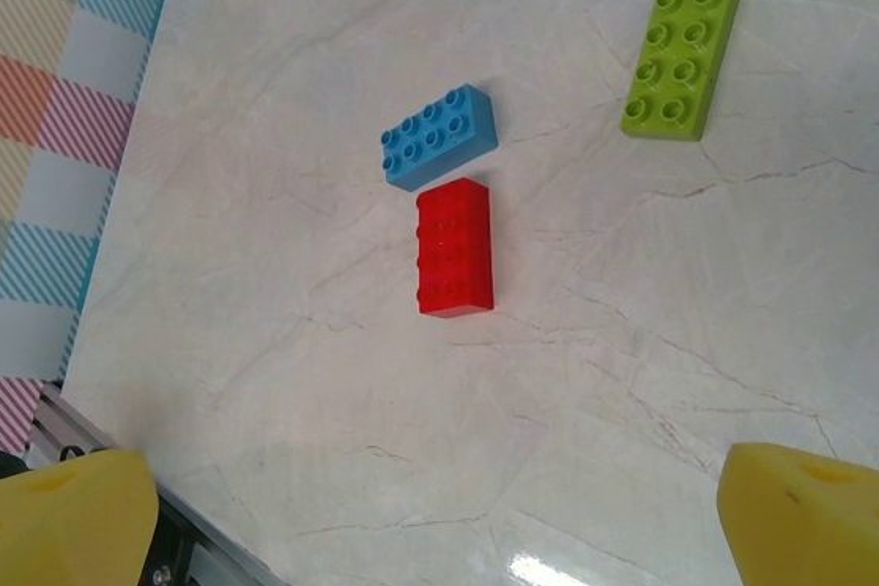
**Question:** Reading the picture as a north-up map, is the lime green lego at (681, 54) further north than the glossy red brick at (454, 211)?
**Answer:** Yes.

**Question:** Someone told to hand over the left one of the glossy red brick at (454, 211) and the lime green lego at (681, 54), as seen in this photo, gives the glossy red brick at (454, 211). Was that wrong?
**Answer:** No.

**Question:** Printed on a clear overhead transparency and flipped over, which side of the glossy red brick at (454, 211) would the lime green lego at (681, 54) show up on, right or left?
**Answer:** Left.

